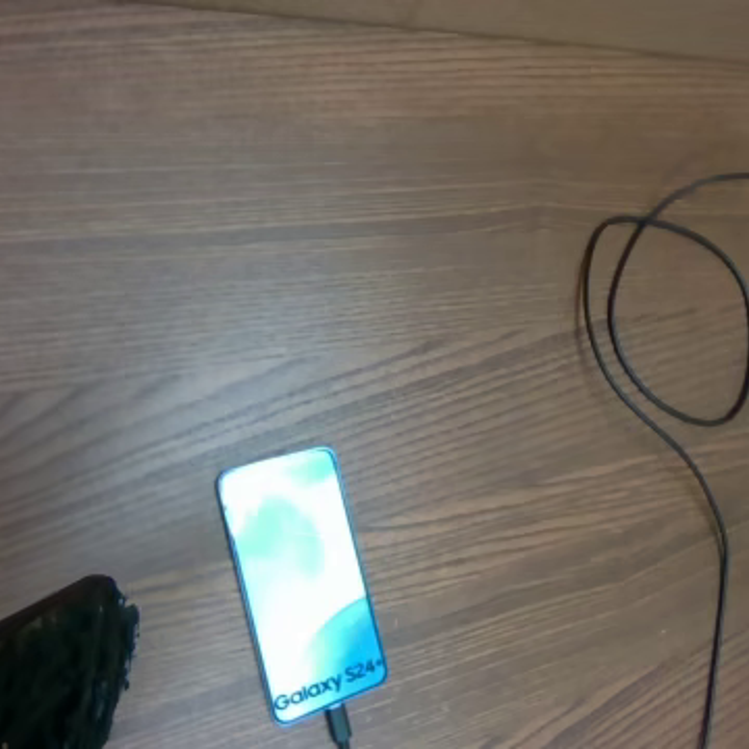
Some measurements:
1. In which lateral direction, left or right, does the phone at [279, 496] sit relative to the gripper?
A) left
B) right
A
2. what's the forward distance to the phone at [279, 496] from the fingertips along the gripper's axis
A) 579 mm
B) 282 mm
B
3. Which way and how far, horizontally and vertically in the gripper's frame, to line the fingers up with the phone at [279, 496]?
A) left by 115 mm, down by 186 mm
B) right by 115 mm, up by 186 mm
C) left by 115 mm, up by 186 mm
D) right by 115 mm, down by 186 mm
A
